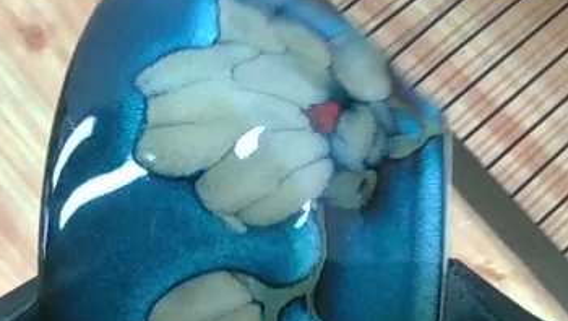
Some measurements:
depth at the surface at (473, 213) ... 35.1 cm.
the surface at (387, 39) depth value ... 37.5 cm.
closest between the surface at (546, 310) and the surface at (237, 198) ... The surface at (237, 198).
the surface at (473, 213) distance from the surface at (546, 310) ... 5.9 cm.
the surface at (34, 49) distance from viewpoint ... 37.1 cm.
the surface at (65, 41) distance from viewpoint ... 37.2 cm.
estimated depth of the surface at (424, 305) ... 11.3 cm.
